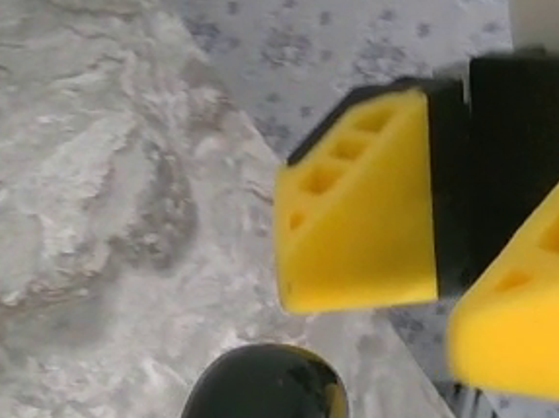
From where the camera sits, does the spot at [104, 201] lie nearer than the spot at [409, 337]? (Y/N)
Y

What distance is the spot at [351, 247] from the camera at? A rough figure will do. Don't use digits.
Seven inches

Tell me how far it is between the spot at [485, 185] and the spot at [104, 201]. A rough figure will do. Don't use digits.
Twelve inches

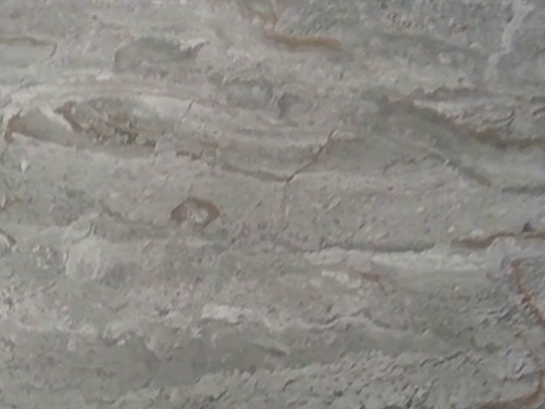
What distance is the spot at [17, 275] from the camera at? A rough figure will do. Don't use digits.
Seven inches

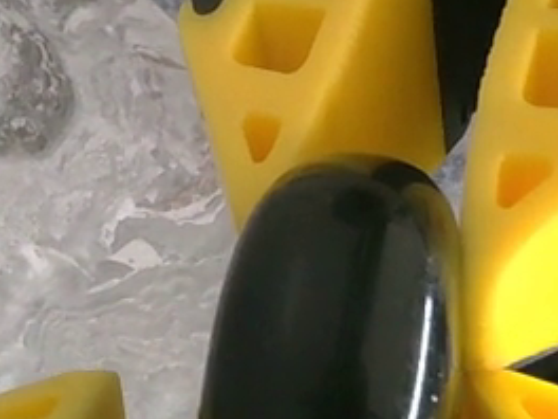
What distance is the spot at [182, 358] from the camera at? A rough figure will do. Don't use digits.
Nineteen inches

